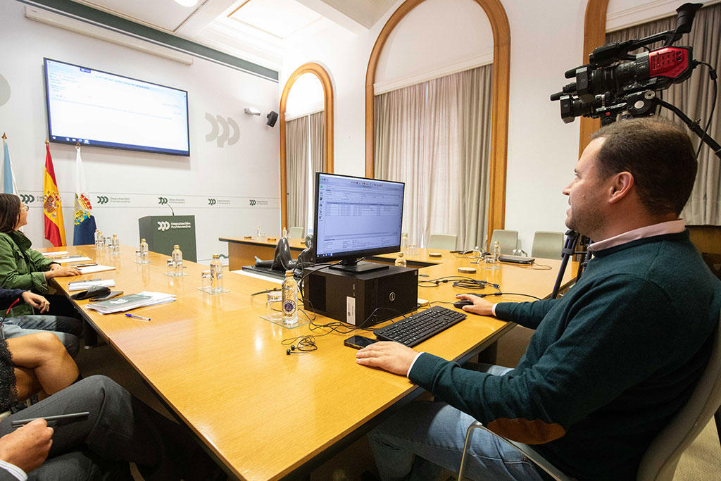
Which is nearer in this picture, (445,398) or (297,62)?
(445,398)

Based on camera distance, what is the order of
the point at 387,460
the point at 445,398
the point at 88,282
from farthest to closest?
the point at 88,282 > the point at 387,460 > the point at 445,398

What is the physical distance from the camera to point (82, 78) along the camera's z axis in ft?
15.8

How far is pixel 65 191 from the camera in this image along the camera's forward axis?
4.86 m

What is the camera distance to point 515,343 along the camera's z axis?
265 centimetres

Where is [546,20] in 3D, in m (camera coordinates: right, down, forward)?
(2.07, -2.44, 3.84)

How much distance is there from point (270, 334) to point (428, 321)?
0.56 m

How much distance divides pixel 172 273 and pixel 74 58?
4.65 m

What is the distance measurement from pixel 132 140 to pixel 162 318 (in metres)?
5.17

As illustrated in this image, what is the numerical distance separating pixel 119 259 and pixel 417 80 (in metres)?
4.31

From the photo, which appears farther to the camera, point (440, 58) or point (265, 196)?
point (265, 196)

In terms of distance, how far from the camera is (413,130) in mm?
5184

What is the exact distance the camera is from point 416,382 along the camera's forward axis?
0.82m

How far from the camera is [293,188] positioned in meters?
7.21

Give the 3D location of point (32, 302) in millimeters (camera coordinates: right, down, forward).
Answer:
(-1825, 344, 1917)

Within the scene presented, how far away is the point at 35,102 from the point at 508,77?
6088mm

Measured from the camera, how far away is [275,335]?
1.18 metres

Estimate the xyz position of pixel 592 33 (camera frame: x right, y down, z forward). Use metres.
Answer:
(2.39, -2.13, 3.55)

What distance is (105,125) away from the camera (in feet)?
16.6

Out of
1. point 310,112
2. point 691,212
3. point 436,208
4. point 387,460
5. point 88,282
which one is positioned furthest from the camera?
point 310,112

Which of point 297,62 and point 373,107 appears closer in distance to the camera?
point 373,107

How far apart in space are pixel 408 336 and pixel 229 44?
6.94m

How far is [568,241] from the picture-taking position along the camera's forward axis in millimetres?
1758
